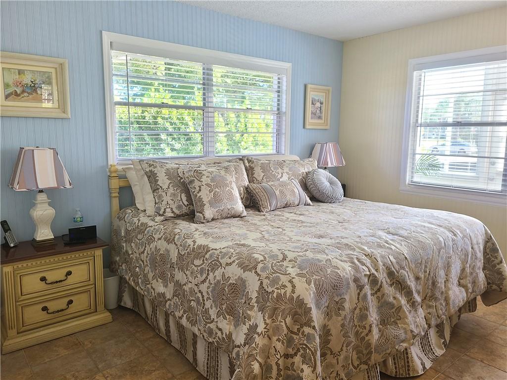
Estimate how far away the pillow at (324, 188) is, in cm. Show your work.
Edge pixels: (306, 186), (342, 186)
True span ≈ 31.6 cm
Apparent span = 342 - 306 = 36 px
Focal length ≈ 380 px
Depth = focal length * true span / apparent span = 380 * 31.6 / 36 = 333.6 cm
